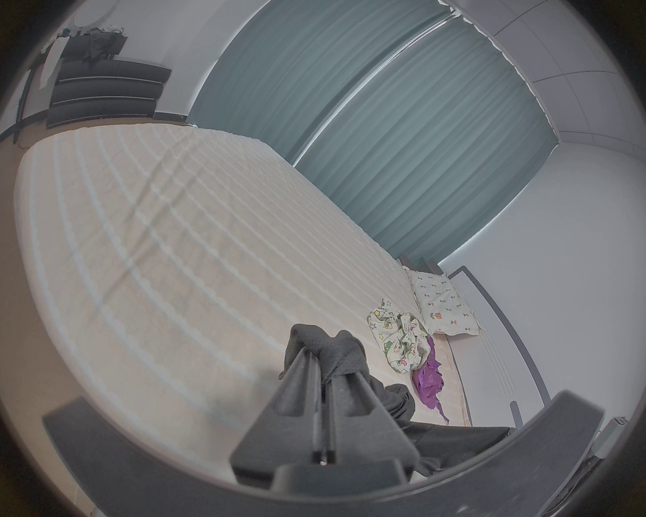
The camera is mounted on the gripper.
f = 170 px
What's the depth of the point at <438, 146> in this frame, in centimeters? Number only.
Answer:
120.1
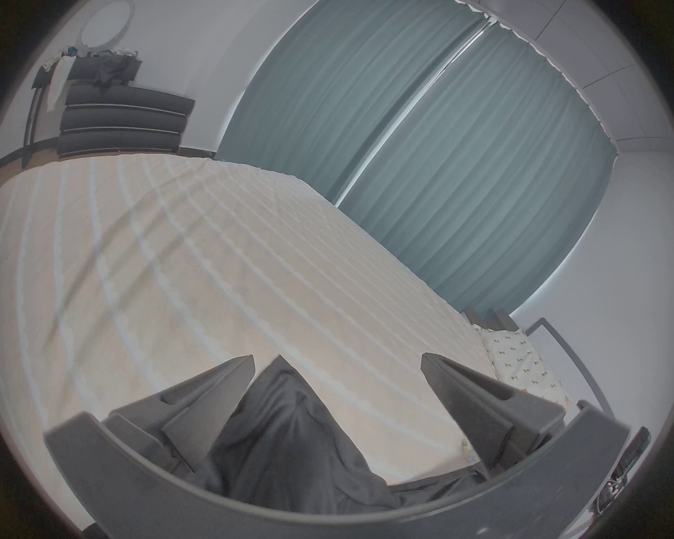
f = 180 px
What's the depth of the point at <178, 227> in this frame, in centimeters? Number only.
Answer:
26.8
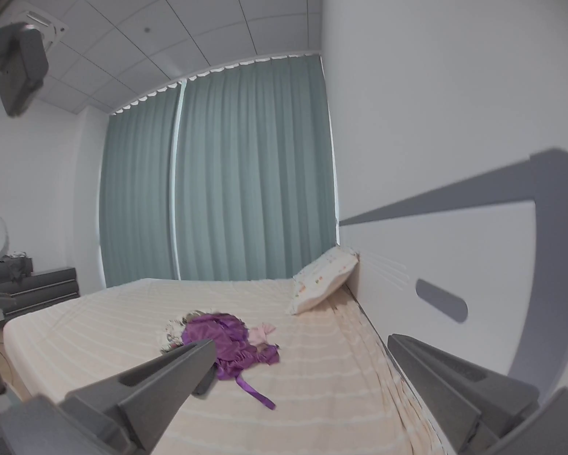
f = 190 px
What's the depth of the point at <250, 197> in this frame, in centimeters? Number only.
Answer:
192.0
